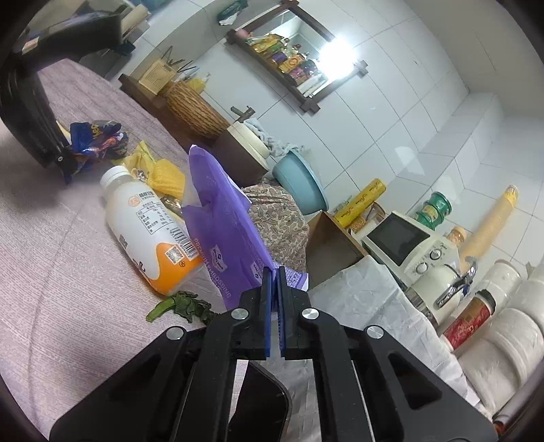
What depth would a depth sensor at the camera report for the point at (382, 97)?
Answer:
110.2 cm
How far is the point at (433, 104) to the point at (190, 288)?
Answer:
191.2 cm
I want to know how far the point at (433, 137) is from the camera.
Answer:
118.1 cm
What is the depth value of the point at (190, 288)?
Answer:
22.4 cm
Depth reading at the point at (381, 172)?
Answer:
126.8 cm
